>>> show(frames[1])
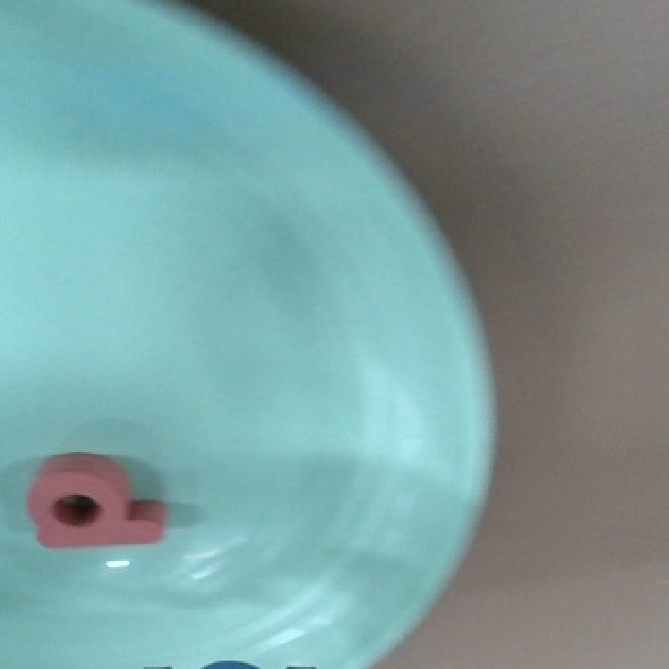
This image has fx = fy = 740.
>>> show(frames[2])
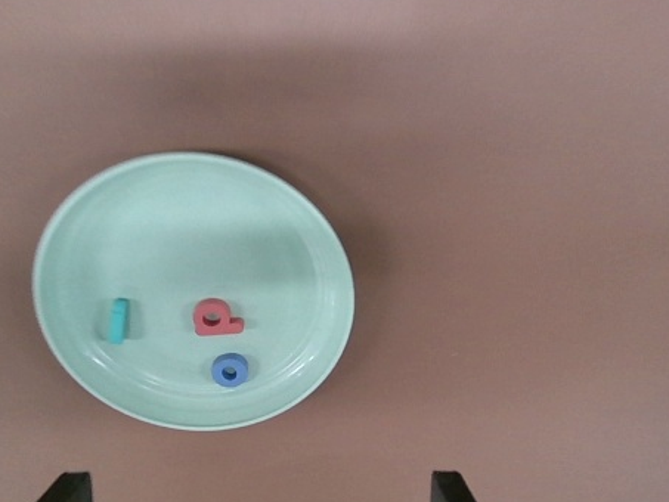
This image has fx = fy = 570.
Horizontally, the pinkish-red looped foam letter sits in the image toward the left.
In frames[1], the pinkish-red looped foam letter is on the left.
